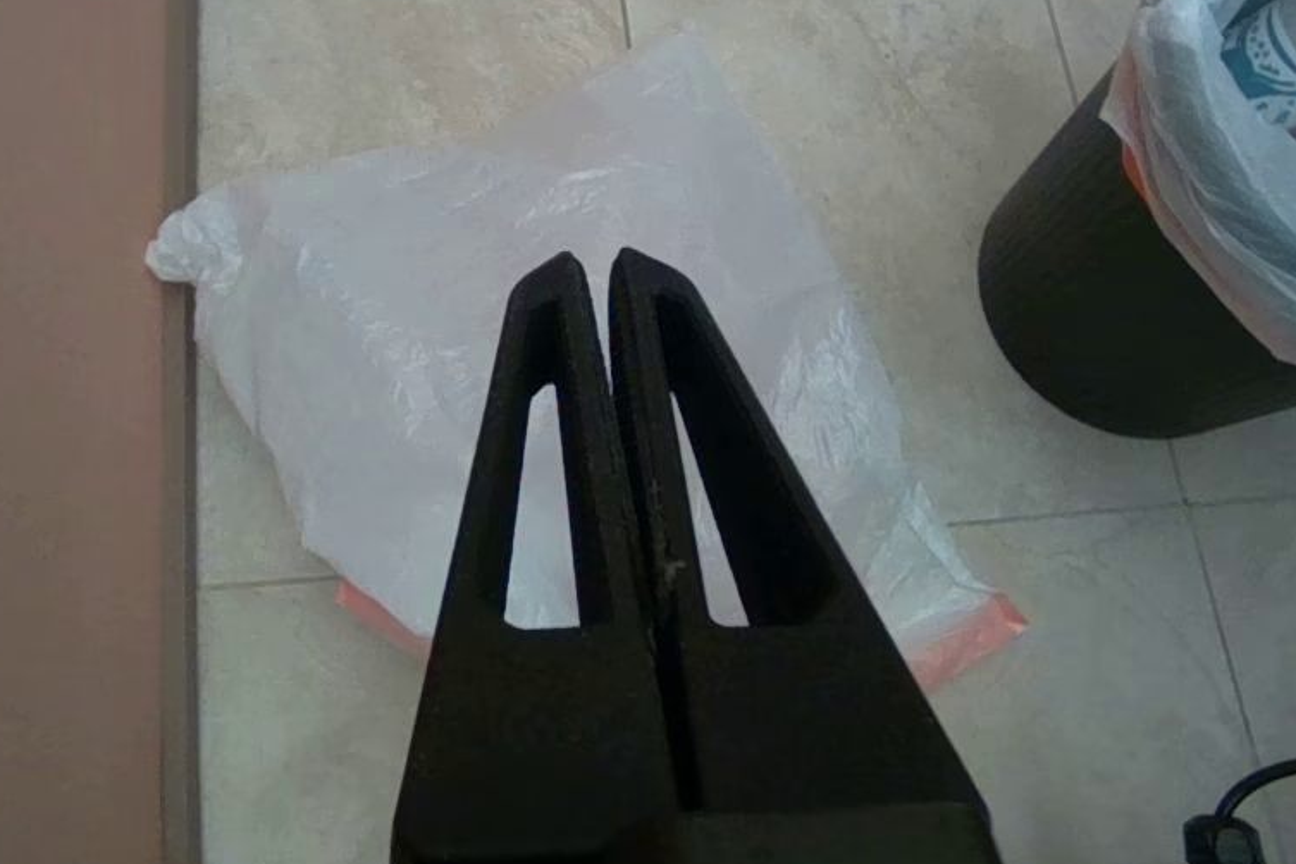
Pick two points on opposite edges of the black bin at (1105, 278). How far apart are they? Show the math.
Real size ≈ 17.9 cm
Edge pixels: (1024, 174), (1220, 425)
Size in pixels = sqrt((1220 - 1024)^2 + (425 - 174)^2) = 318 px
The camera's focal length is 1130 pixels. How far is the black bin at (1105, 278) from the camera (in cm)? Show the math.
Distance from the camera = focal length * real size / size in pixels = 1130 * 17.9 / 318 = 63.6 cm
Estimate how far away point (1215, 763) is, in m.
0.647
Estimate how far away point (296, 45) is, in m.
0.792
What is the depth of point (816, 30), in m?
0.810
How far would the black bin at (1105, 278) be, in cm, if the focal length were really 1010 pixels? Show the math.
Distance from the camera = focal length * real size / size in pixels = 1010 * 17.9 / 318 = 56.9 cm
